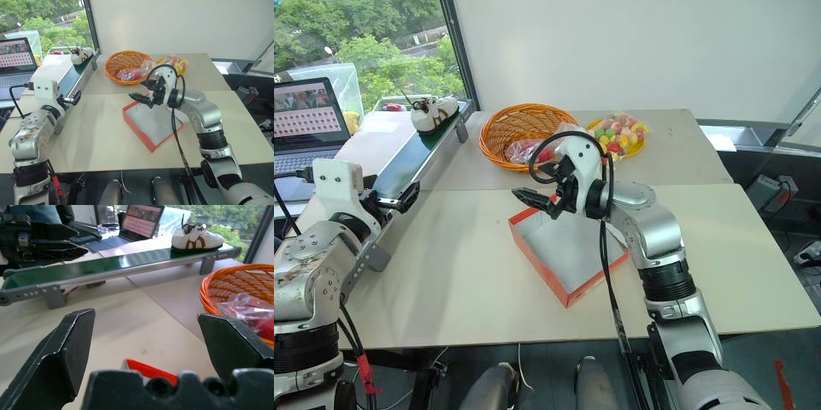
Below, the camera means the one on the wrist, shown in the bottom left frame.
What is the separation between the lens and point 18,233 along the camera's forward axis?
0.897 ft

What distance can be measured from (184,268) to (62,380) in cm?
55.0

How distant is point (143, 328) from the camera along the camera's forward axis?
0.351 metres

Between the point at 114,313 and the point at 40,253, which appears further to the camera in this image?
the point at 114,313

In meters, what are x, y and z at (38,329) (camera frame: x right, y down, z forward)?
(-0.202, 0.046, 0.350)

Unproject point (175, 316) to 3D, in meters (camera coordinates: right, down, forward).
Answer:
(0.090, 0.021, 0.377)

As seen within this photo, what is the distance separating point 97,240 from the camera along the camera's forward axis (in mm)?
985

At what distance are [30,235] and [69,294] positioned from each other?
0.588ft

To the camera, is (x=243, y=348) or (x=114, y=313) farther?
(x=114, y=313)

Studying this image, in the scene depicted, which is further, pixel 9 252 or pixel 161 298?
pixel 161 298

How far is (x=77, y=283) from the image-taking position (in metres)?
0.364

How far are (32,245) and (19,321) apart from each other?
180 millimetres

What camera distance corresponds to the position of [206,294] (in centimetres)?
33.2

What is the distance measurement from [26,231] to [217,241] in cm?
46.2

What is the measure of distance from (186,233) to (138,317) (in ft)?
0.901

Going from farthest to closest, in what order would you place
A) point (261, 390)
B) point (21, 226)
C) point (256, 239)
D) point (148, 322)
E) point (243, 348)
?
1. point (256, 239)
2. point (148, 322)
3. point (21, 226)
4. point (243, 348)
5. point (261, 390)

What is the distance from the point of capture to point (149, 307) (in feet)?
1.337

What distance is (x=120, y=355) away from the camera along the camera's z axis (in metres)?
0.296

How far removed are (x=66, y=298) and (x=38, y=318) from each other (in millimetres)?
81

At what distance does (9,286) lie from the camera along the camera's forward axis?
1.106 ft

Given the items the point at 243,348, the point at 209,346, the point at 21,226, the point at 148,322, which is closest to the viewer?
the point at 243,348

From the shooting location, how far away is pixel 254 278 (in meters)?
0.407

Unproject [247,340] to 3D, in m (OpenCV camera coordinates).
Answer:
(0.043, 0.013, 0.065)
